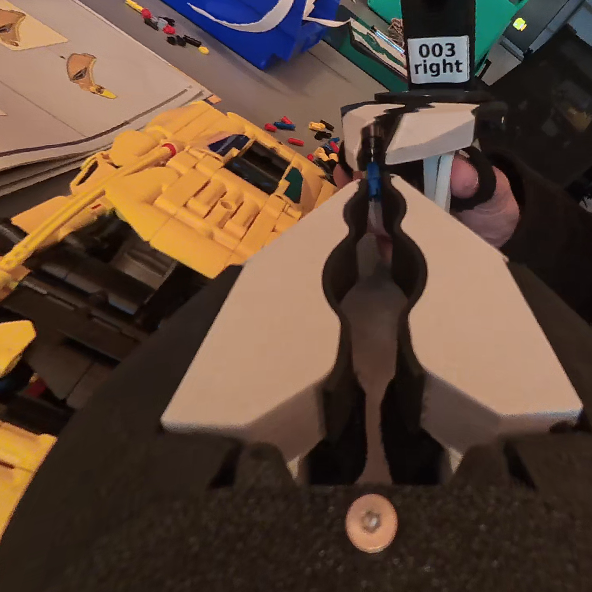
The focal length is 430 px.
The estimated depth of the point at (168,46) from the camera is 38.1 centimetres.
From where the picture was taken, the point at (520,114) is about 112.8 centimetres away.
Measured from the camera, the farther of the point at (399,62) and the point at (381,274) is the point at (399,62).
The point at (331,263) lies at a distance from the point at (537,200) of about 29.4 centimetres.
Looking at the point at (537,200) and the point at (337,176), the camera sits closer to the point at (337,176).
